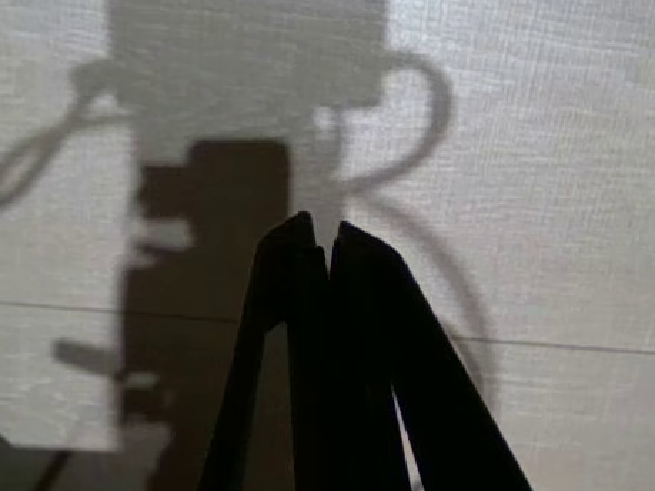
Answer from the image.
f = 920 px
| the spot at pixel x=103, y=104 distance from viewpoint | 44.8 centimetres. |
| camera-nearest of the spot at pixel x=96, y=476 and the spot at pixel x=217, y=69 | The spot at pixel x=217, y=69. |
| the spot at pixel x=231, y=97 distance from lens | 45.1 centimetres. |
